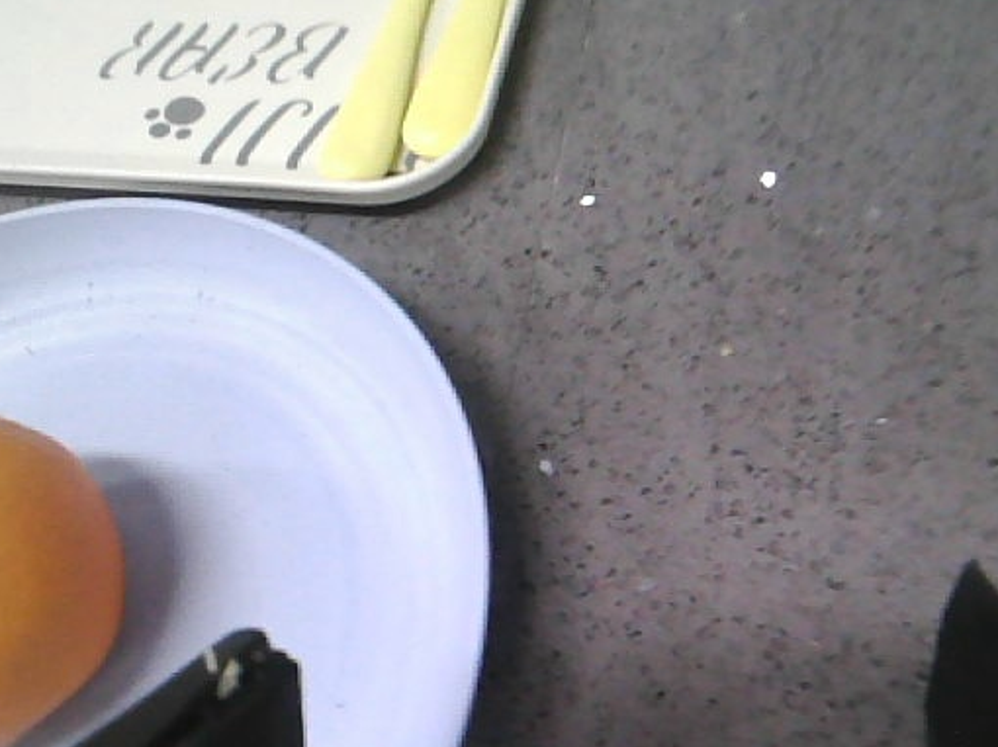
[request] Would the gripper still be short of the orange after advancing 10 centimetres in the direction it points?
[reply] no
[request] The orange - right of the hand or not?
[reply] no
